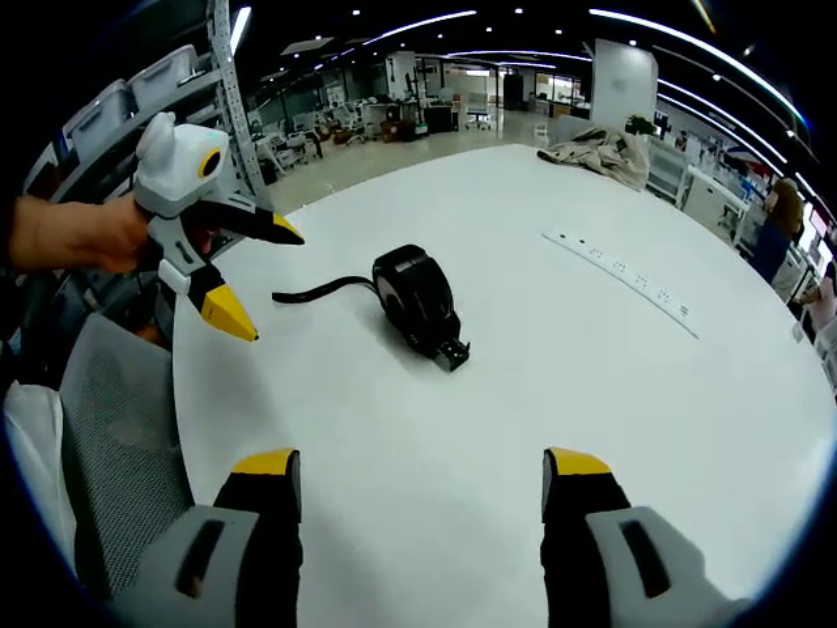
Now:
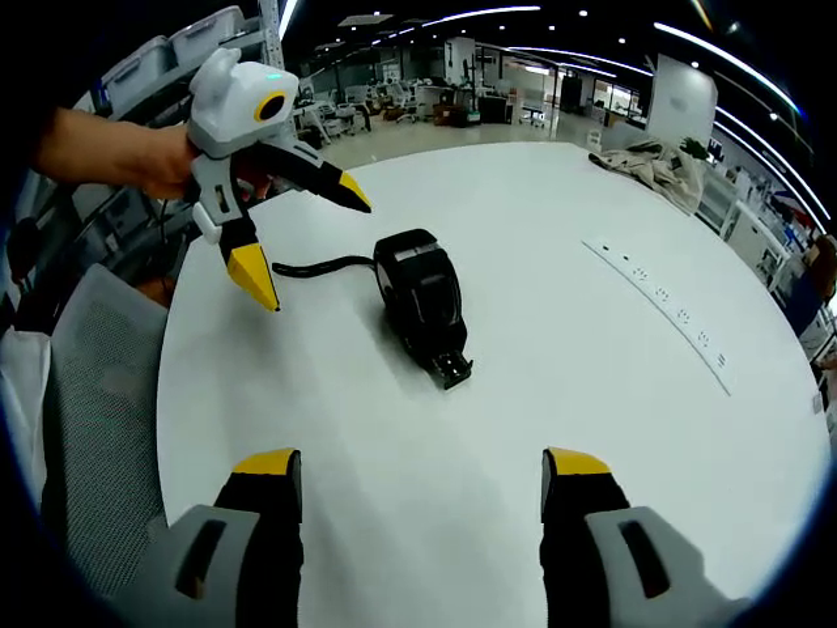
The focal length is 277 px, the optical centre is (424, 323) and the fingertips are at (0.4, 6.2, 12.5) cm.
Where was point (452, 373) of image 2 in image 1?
[454, 356]
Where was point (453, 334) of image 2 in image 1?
[449, 325]
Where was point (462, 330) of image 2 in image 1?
[456, 321]
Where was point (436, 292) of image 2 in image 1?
[433, 292]
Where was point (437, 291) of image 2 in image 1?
[434, 291]
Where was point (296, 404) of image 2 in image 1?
[312, 412]
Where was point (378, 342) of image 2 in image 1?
[384, 343]
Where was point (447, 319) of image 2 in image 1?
[444, 313]
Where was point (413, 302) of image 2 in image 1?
[417, 303]
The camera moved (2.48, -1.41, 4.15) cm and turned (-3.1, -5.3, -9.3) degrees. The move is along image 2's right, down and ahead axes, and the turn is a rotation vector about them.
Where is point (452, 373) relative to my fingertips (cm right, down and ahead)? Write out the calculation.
In image 1: (454, 356)
Lens distortion: small
Corrected for the turn = (454, 356) rotated by (3.1, 5.3, 9.3) degrees = (475, 348)
Parallax in y = 348 - 373 = -25 px
Pixels from centre = 348 - 323 = 25 px
Depth = (focal length · move down - pixels from centre · move ahead) / parallax = (277 · (-1.41) - 25 · 4.15) / (-25) = (-390.57 - 103.75) / (-25) = -494.32 / (-25) = 19.8 cm
Right of the camera ≈ 2.1 cm
Down from the camera ≈ 3.7 cm
Offset = (right, down, depth) - fingertips = (2.1, 3.7, 19.8) - (0.4, 6.2, 12.5) = (1.7, -2.5, 7.3) cm
Between the fingers? no
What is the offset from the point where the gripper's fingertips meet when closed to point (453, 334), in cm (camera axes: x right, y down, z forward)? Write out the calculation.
In image 1: (449, 325)
Lens distortion: small
Corrected for the turn = (449, 325) rotated by (3.1, 5.3, 9.3) degrees = (476, 316)
Parallax in x = 476 - 453 = 23 px
Pixels from centre = 476 - 424 = 52 px
Depth = (focal length · move right - pixels from centre · move ahead) / parallax = (277 · 2.48 - 52 · 4.15) / 23 = (686.96 - 215.8) / 23 = 471.16 / 23 = 20.5 cm
Right of the camera = (x - centre x) · depth / focal length = (453 - 424) · 20.5 / 277 = 2.1 cm
Down from the camera = (y - centre y) · depth / focal length = (334 - 323) · 20.5 / 277 = 0.8 cm
Offset = (right, down, depth) - fingertips = (2.1, 0.8, 20.5) - (0.4, 6.2, 12.5) = (1.7, -5.4, 8.0) cm
Between the fingers? no
